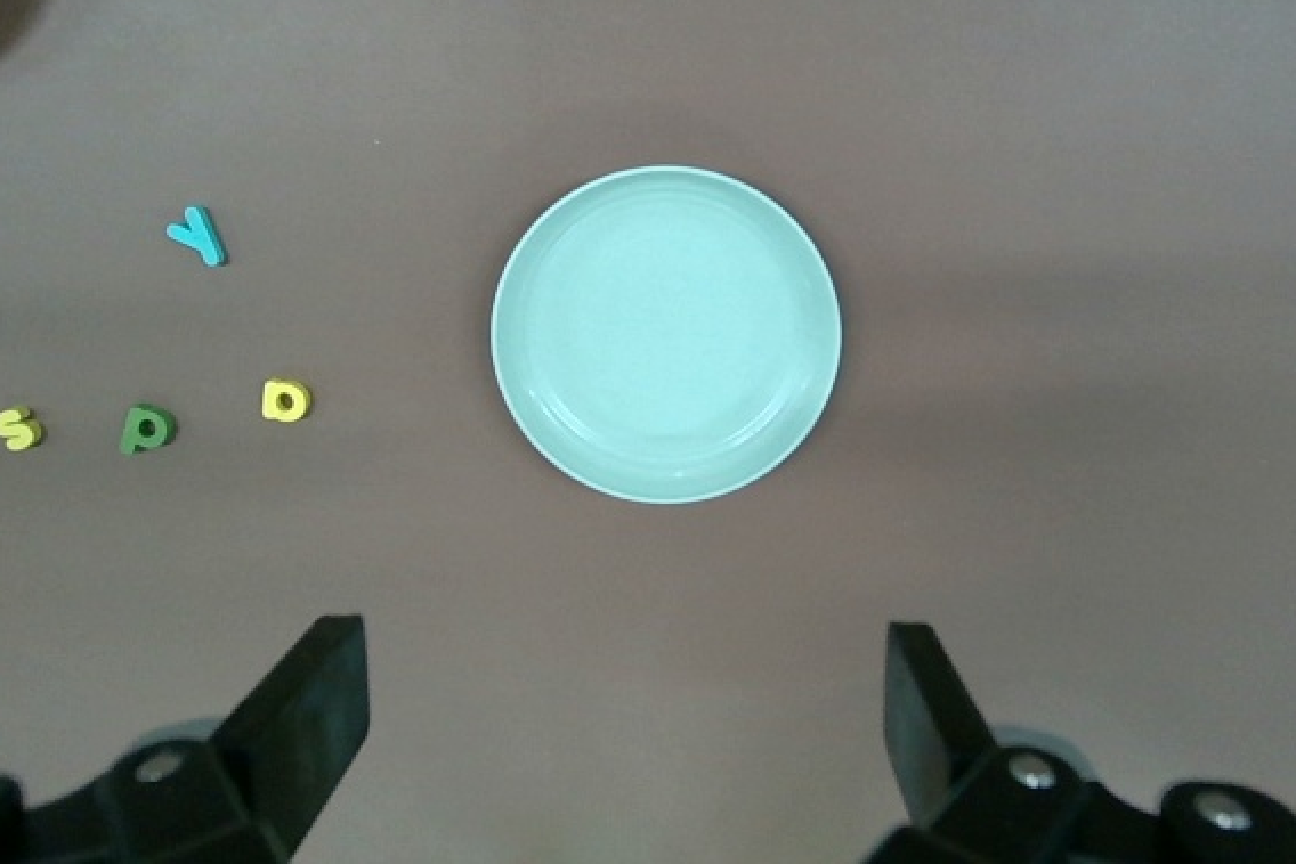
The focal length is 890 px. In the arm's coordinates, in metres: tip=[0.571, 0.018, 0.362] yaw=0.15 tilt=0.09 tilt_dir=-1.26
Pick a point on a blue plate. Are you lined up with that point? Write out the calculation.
Blue plate: at (665, 333)
Where the gripper would land: (658, 295)
Error right in the image ≈ 0.003 m
Error up in the image ≈ -0.024 m
Image right, in the arm's axes = (cos(yaw), sin(yaw)) = (cos(0.15), sin(0.15)) = (0.989, 0.149)
Image up, in the arm's axes = (-sin(yaw), cos(yaw)) = (-0.149, 0.989)
Move = error right × image right + error up × image up = 0.003 × (0.989, 0.149) + (-0.024) × (-0.149, 0.989) = (0.007, -0.023) m
New position = tip + move = (0.571, 0.018) + (0.007, -0.023) = (0.578, -0.005) m
Distance to move = √(0.007² + (-0.023)²) = 0.024 m
Lined up (within 0.02 m)? 0.024 ≥ 0.02, so no
